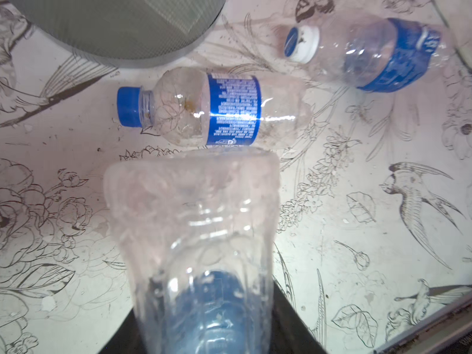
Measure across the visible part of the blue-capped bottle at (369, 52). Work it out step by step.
Actual size ≈ 16.3 cm
Edges: (287, 38), (444, 65)
Size in the image = √((444 - 287)² + (65 - 38)²) = 159 px
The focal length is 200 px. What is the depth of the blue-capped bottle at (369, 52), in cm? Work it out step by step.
Depth = focal length × actual size / size in the image = 200 × 16.3 / 159 = 20.5 cm
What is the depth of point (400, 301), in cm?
25.0
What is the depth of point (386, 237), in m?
0.251
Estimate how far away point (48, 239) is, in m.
0.177
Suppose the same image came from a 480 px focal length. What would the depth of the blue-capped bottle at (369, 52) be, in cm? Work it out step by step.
Depth = focal length × actual size / size in the image = 480 × 16.3 / 159 = 49.2 cm
